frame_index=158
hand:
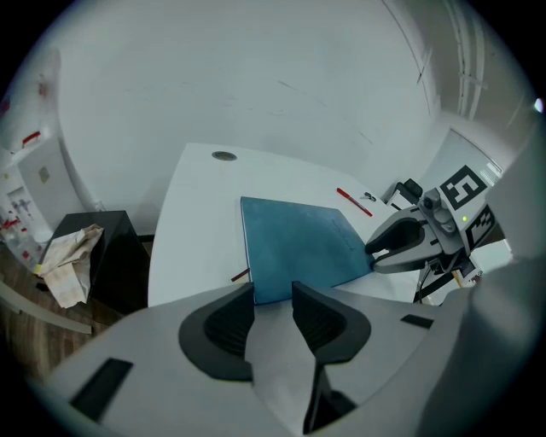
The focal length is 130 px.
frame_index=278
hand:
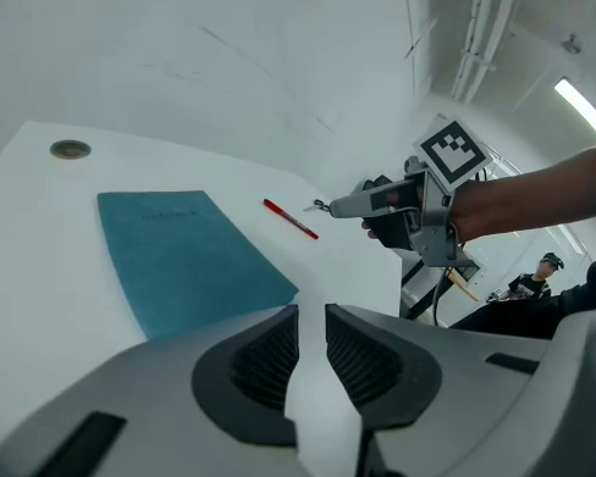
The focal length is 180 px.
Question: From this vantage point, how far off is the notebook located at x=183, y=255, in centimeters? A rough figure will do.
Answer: Around 17cm

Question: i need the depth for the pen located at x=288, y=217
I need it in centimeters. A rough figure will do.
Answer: Around 39cm

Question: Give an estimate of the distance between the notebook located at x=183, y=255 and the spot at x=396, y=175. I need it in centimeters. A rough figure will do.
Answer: Around 286cm

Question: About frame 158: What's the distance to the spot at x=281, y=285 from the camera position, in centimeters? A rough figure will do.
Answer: Around 12cm

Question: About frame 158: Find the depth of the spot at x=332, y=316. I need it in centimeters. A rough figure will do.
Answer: Around 6cm

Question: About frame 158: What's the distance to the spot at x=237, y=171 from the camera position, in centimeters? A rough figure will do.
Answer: Around 28cm

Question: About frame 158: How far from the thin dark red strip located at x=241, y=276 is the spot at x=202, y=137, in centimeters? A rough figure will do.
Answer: Around 65cm

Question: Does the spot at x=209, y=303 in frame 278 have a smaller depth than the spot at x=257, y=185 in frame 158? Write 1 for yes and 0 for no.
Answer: 1

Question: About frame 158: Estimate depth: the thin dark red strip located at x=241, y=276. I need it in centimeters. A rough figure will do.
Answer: Around 12cm

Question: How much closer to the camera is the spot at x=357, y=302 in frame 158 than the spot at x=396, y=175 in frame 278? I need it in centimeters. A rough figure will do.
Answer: 233cm

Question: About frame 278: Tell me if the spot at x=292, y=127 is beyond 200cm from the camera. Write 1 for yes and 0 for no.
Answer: 0

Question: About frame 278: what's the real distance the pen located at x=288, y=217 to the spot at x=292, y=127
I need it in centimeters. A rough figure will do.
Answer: Around 71cm

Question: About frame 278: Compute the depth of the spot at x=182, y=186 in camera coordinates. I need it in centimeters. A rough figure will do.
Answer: Around 27cm

